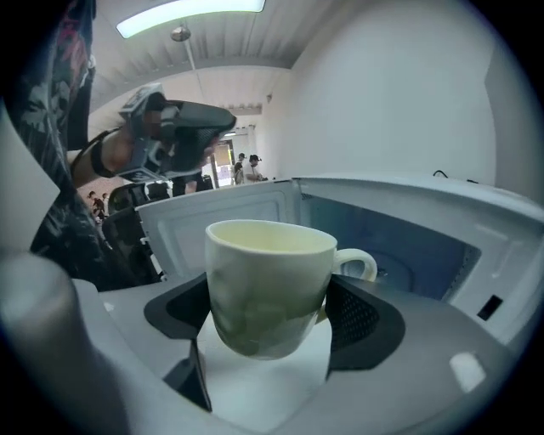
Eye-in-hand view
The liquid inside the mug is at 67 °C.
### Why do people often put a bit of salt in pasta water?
It seasons the pasta as it cooks.

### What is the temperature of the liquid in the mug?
67 °C.

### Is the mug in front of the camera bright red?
No, it's pale cream.

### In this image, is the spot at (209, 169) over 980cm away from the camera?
No.

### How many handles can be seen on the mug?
One.

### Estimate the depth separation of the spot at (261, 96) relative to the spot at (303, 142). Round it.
Around 69cm.

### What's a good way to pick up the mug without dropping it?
Grip its handle or sides firmly.

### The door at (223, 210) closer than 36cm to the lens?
Yes.

